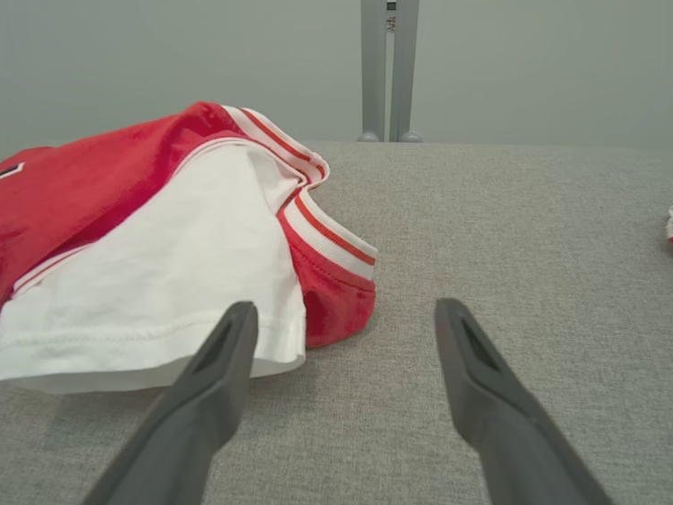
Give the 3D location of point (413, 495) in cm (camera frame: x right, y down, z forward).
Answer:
(3.0, 9.5, 16.9)

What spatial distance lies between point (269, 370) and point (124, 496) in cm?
11.7

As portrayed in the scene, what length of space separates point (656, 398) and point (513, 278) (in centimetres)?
9.0

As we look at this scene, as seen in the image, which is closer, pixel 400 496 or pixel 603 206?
pixel 400 496

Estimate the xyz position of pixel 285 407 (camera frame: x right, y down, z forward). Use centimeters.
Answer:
(-2.3, 7.1, 19.8)

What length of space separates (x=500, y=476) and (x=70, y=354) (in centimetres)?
15.9

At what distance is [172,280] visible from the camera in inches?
6.85

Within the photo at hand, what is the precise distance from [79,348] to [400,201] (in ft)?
0.75

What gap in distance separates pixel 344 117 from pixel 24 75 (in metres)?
0.54

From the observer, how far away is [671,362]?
0.693 ft

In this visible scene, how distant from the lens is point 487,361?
0.284 ft

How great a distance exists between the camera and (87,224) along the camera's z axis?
0.21 m

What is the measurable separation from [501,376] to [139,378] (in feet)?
0.48

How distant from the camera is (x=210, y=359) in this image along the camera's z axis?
0.09 metres

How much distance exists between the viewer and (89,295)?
171 millimetres

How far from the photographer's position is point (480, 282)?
0.838ft

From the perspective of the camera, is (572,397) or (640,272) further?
(640,272)

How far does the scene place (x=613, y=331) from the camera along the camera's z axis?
0.23 metres

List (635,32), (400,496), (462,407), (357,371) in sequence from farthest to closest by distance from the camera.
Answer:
(635,32)
(357,371)
(400,496)
(462,407)

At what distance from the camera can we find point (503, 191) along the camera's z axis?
33.7cm

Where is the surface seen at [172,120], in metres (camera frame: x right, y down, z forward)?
(-0.089, -0.072, 0.244)

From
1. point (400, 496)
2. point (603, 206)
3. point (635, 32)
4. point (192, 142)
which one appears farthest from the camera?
point (635, 32)

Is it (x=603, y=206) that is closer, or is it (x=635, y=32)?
(x=603, y=206)
